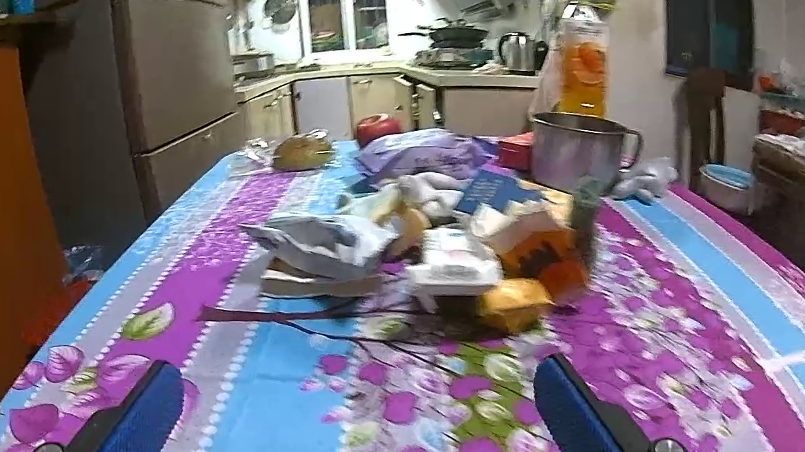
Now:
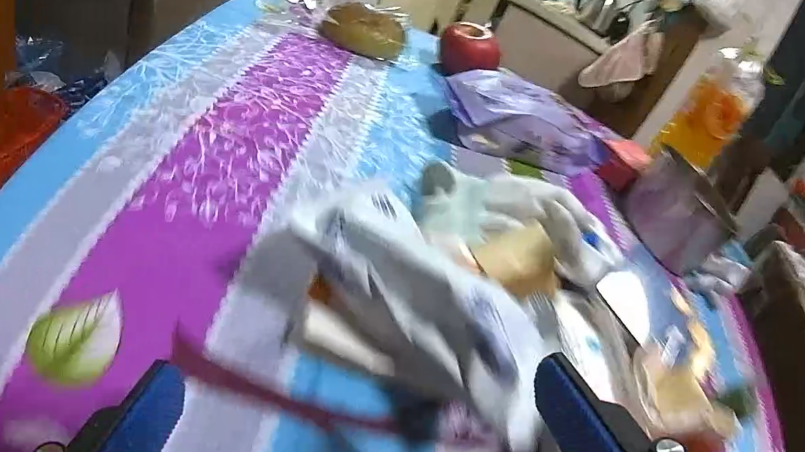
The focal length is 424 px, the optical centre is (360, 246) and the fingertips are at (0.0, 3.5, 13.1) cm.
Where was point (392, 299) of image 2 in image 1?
[297, 242]
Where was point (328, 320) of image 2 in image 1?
[277, 274]
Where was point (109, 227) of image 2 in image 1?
[162, 281]
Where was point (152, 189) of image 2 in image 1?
[182, 263]
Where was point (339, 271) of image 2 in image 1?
[273, 244]
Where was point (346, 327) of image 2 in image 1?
[287, 274]
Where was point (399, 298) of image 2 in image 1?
[302, 241]
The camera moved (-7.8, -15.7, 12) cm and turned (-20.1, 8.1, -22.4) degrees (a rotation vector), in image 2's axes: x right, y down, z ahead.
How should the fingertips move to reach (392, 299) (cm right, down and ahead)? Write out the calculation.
Match in image 1: (297, 242)
Lens distortion: small
Without the rotation = (297, 242) rotated by (20.1, -8.1, 22.4) degrees = (266, 47)
Disparity in y = 47 - 299 = -252 px
Pixels from centre = 47 - 246 = -199 px
Depth = (focal length * move down - pixels from centre * move ahead) / disparity = (424 * (-15.7) - (-199) * 12) / (-252) = (-6656.8 - (-2388)) / (-252) = -4268.8 / (-252) = 16.9 cm
Right of the camera = (x - centre x) * depth / focal length = (392 - 360) * 16.9 / 424 = 1.3 cm
Down from the camera = (y - centre y) * depth / focal length = (299 - 246) * 16.9 / 424 = 2.1 cm
From the fingertips = (right, down, depth) - fingertips = (1.3, 2.1, 16.9) - (0.0, 3.5, 13.1) = (1.3, -1.4, 3.8) cm
Is that point where the fingertips would close? no
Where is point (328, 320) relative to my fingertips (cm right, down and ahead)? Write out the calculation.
Match in image 1: (277, 274)
Lens distortion: small
Without the rotation = (277, 274) rotated by (20.1, -8.1, 22.4) degrees = (233, 73)
Disparity in y = 73 - 320 = -247 px
Pixels from centre = 73 - 246 = -173 px
Depth = (focal length * move down - pixels from centre * move ahead) / disparity = (424 * (-15.7) - (-173) * 12) / (-247) = (-6656.8 - (-2076)) / (-247) = -4580.8 / (-247) = 18.5 cm
Right of the camera = (x - centre x) * depth / focal length = (328 - 360) * 18.5 / 424 = -1.4 cm
Down from the camera = (y - centre y) * depth / focal length = (320 - 246) * 18.5 / 424 = 3.2 cm
From the fingertips = (right, down, depth) - fingertips = (-1.4, 3.2, 18.5) - (0.0, 3.5, 13.1) = (-1.4, -0.3, 5.4) cm
Is that point where the fingertips would close? no
